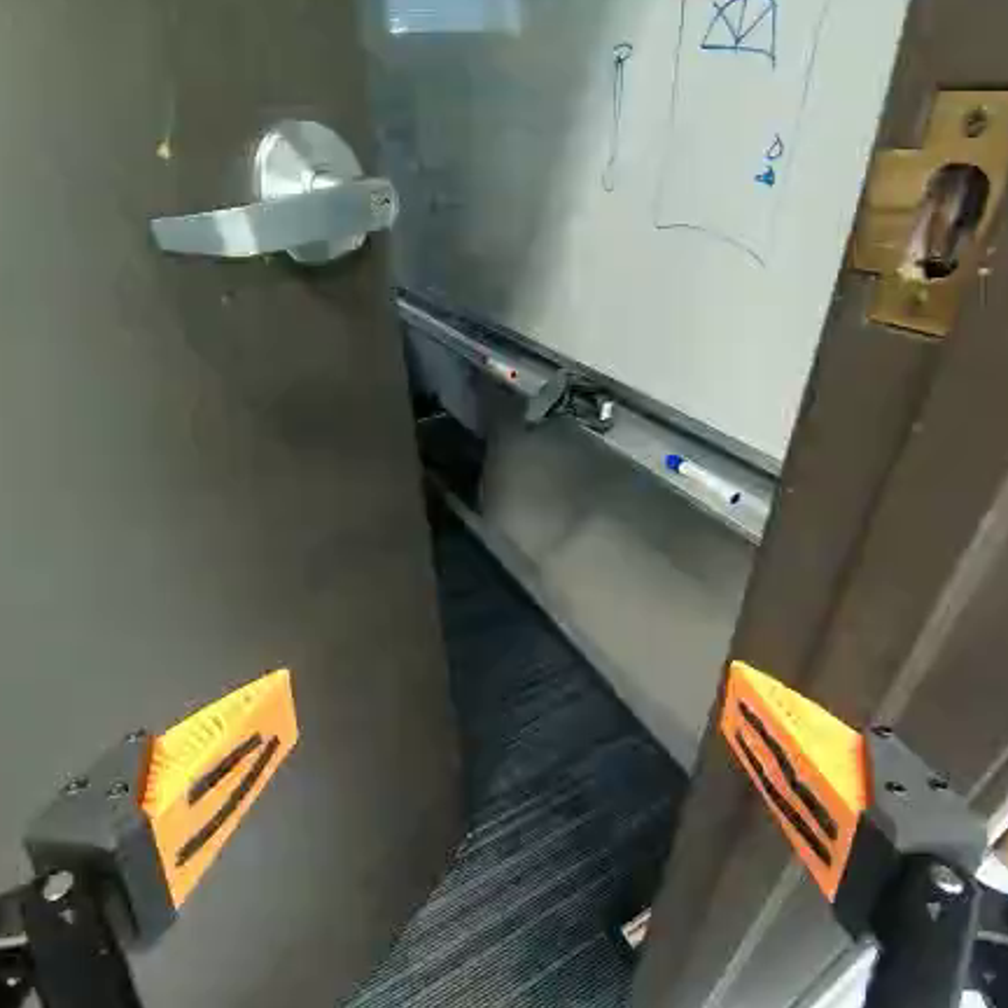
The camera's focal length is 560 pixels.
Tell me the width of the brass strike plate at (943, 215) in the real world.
44 millimeters.

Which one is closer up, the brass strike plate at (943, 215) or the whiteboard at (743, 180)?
The brass strike plate.

